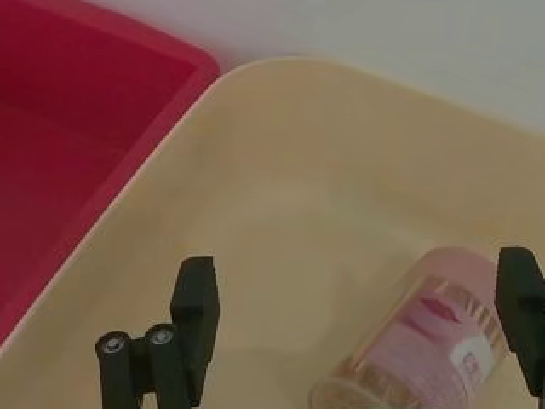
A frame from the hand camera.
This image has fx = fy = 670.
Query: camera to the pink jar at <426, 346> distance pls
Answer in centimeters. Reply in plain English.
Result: 22.6 centimetres.
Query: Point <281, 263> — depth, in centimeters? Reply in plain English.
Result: It's roughly 30.2 centimetres from the lens.
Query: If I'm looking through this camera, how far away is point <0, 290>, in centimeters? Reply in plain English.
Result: Roughly 27.3 centimetres.
